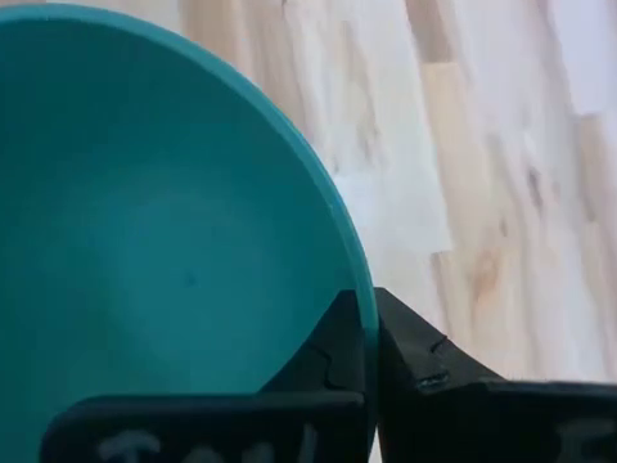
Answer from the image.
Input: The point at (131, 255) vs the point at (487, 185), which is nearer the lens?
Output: Going with the point at (131, 255).
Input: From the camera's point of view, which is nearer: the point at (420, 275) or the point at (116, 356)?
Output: The point at (116, 356) is the nearer one.
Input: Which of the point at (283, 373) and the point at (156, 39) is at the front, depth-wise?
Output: Closer: the point at (283, 373)
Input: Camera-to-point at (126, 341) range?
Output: Looks like 14.7cm.
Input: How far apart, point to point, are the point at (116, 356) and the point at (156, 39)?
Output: 10.6cm
